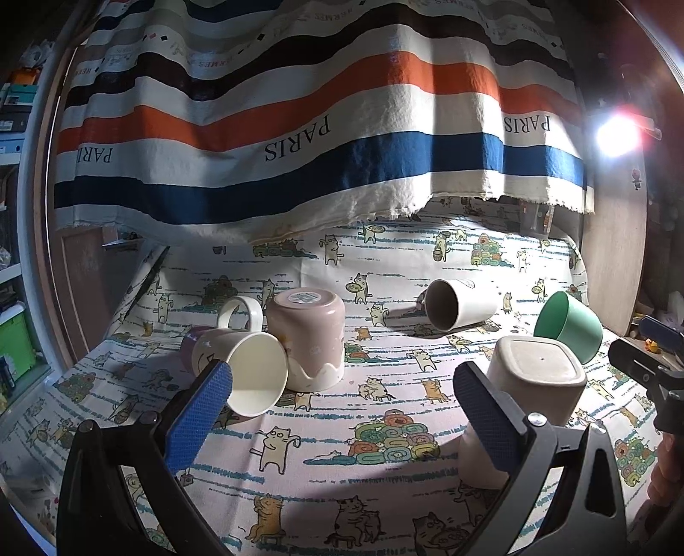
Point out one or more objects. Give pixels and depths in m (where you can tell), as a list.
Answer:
- upside-down pink cup (308, 338): 0.239 m
- green mug (569, 325)
- beige square cup (530, 385): 0.106 m
- white cup (458, 303)
- cat-print cloth (385, 428): 0.207 m
- cream mug (252, 368): 0.245 m

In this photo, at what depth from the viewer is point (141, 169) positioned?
0.304 metres

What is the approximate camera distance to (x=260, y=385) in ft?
0.803

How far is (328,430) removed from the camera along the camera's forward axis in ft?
0.675

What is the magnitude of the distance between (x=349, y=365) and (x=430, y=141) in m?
0.355

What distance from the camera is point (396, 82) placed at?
27.8cm

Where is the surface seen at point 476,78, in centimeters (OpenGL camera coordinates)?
(22.8, 34.9, -29.3)

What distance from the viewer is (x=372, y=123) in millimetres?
297

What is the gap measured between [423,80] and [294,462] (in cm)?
51.6

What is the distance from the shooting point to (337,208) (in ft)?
1.083

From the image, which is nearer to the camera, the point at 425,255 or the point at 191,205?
the point at 191,205

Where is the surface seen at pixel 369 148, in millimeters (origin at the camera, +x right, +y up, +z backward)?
(37, 176, -303)

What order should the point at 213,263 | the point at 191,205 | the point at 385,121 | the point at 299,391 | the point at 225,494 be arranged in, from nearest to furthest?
the point at 225,494
the point at 299,391
the point at 385,121
the point at 191,205
the point at 213,263

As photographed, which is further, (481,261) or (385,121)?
(481,261)

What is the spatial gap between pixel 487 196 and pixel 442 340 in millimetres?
239

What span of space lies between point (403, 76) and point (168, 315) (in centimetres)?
54.9

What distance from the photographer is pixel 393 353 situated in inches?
12.97

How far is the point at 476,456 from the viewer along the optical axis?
5.15 inches
